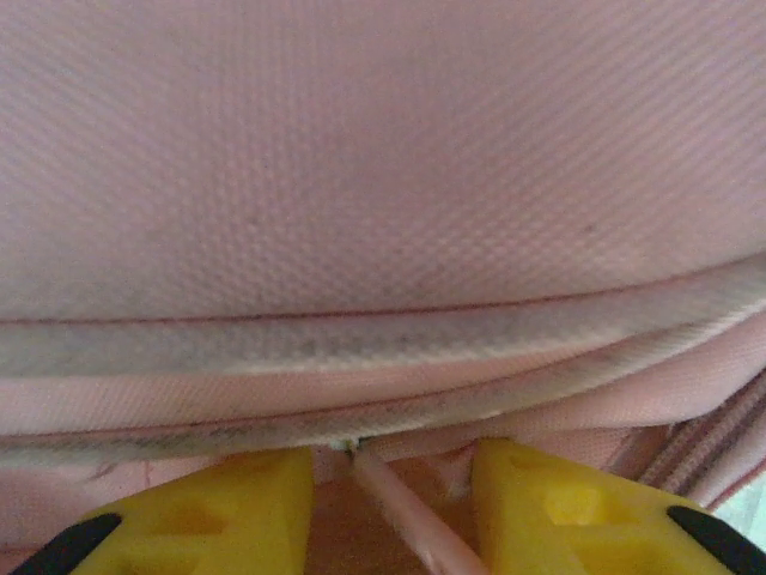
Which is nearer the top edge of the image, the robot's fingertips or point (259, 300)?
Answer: Point (259, 300)
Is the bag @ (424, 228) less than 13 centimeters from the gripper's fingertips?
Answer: Yes
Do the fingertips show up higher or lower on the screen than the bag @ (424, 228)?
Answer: Lower
